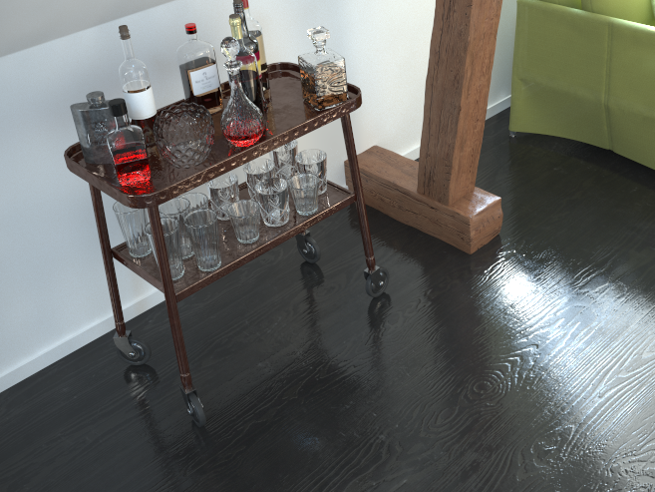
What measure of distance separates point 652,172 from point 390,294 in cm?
125

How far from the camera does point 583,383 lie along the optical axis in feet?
8.10

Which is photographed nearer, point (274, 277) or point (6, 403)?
point (6, 403)

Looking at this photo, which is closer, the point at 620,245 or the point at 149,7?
the point at 149,7

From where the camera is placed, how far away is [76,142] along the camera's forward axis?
257 cm

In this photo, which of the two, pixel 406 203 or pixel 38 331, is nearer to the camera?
pixel 38 331

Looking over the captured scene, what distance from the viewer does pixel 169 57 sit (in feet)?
8.74

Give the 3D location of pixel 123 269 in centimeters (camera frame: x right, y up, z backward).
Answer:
(-64, -7, -285)

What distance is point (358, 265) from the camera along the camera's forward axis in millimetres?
3044

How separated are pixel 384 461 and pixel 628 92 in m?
1.72

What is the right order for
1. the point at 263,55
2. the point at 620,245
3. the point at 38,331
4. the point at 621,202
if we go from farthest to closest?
the point at 621,202, the point at 620,245, the point at 38,331, the point at 263,55

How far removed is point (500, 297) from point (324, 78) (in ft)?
3.09

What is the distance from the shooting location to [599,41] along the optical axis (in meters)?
3.18

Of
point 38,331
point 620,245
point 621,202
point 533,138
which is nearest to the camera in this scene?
point 38,331

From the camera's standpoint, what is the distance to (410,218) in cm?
319

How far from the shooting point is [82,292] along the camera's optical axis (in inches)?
109

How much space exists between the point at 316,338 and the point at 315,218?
0.41 m

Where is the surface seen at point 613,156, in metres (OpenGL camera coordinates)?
(1.16, 0.36, -3.49)

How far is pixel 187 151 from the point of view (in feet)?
7.14

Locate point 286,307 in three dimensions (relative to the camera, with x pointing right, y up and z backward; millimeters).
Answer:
(-130, -199, -2894)

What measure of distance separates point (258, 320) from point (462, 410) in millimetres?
752

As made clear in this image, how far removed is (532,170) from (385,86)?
0.68m

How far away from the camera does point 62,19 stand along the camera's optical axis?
2.34 metres
